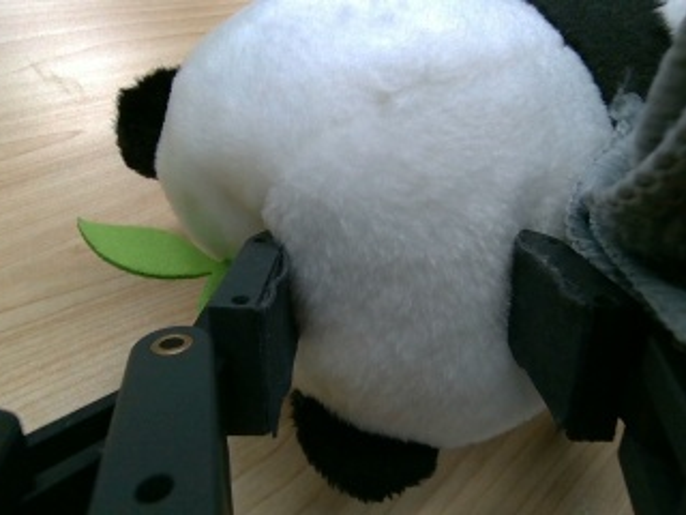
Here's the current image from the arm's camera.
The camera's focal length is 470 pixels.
Estimate depth: the spot at (562,222). Answer in meters. A rough figure will do. Digits only.
0.09

Please report the distance between the lens and the spot at (539,207). Answer in meters. A rough figure will do. Digits only.
0.09

Camera distance of the spot at (517,129)? Answer in meters. A rough figure will do. Digits only.
0.09

Checking: how far is the spot at (631,24) from my camera right now? Answer in meters. A rough figure will do. Digits only.
0.10

Which is farther away in this picture, the spot at (153,430) or the spot at (378,93)?
spot at (378,93)

how far apart the spot at (517,129) and the spot at (153,430)
Answer in meters. A rough figure will do. Digits only.
0.08

Report the depth value at the spot at (189,134). Answer in meters. A rough figure will do. Digits only.
0.10

